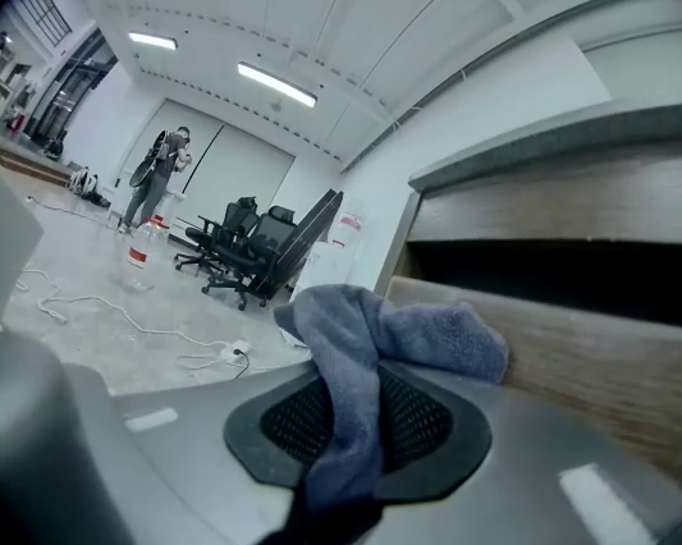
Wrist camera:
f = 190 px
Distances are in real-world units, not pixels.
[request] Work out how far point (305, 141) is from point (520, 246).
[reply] 158.7 inches
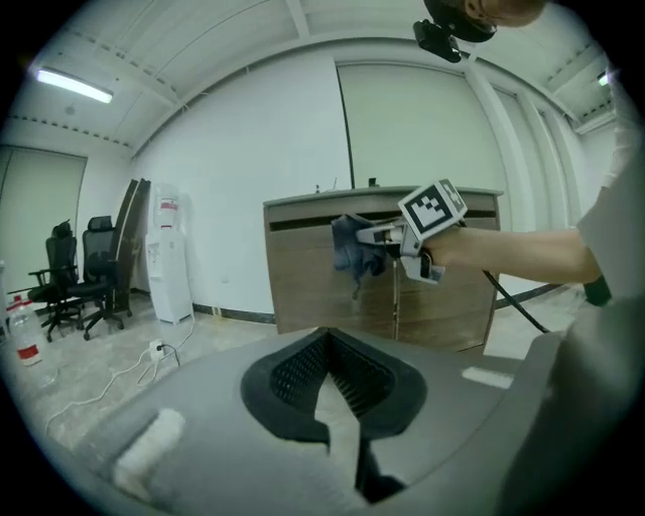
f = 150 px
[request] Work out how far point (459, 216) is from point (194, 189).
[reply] 69.3 inches
